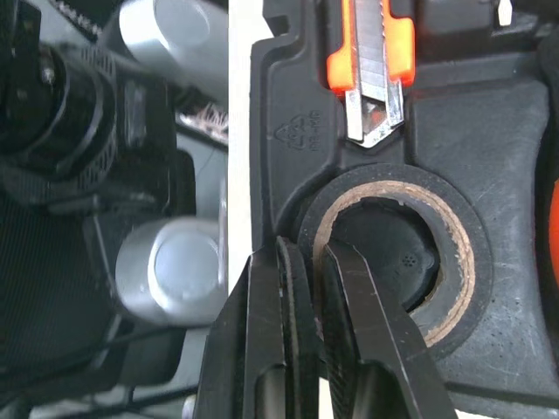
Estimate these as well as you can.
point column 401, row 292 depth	9.5cm
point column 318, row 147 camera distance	10.9cm
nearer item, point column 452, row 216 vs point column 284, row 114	point column 452, row 216
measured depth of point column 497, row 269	8.7cm
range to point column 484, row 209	9.0cm
